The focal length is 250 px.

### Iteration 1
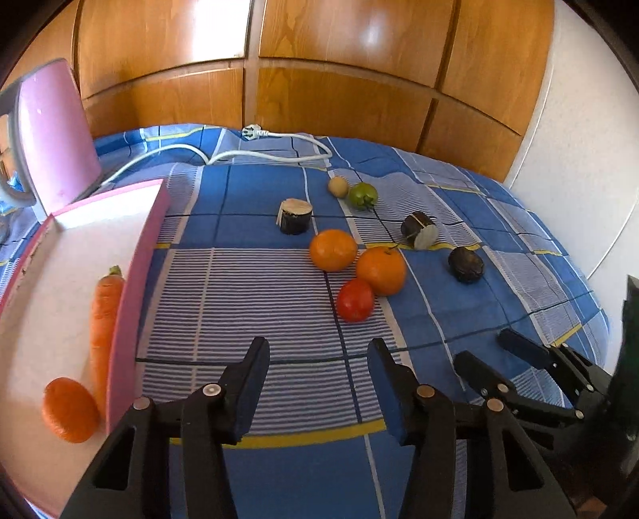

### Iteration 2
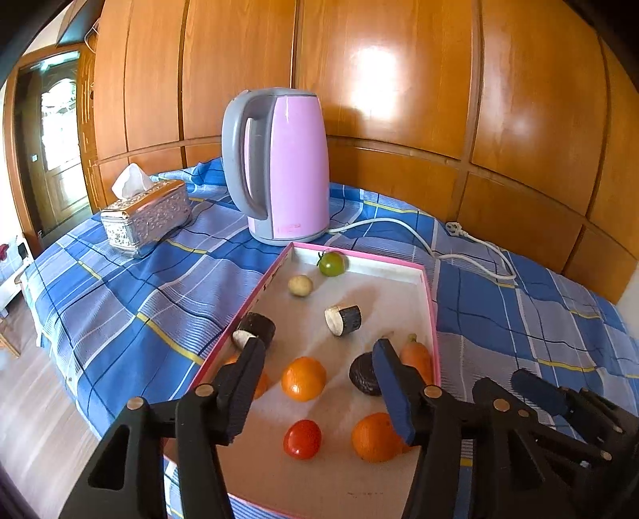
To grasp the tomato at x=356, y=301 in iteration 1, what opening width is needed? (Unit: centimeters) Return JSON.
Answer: {"value_cm": 2.6}
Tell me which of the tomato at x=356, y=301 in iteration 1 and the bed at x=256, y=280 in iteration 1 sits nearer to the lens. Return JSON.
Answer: {"value": "tomato"}
